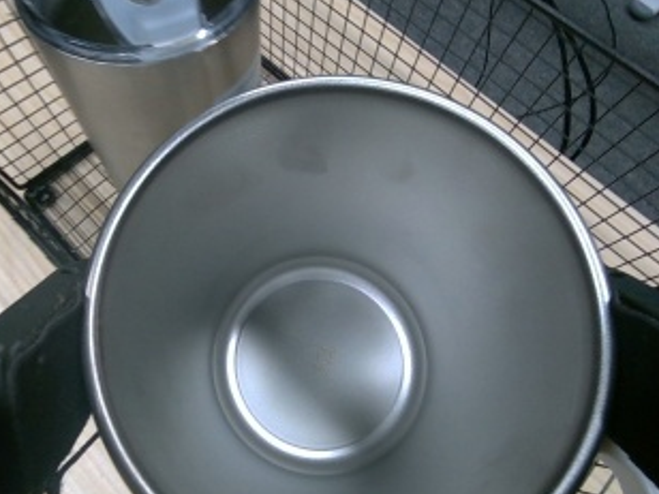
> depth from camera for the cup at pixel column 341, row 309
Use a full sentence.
The cup at pixel column 341, row 309 lies at roughly 0.117 meters from the camera.
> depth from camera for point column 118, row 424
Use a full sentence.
Point column 118, row 424 lies at roughly 0.070 meters from the camera.
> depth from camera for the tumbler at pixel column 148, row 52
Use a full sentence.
The tumbler at pixel column 148, row 52 lies at roughly 0.147 meters from the camera.
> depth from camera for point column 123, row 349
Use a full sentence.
Point column 123, row 349 lies at roughly 0.078 meters from the camera.
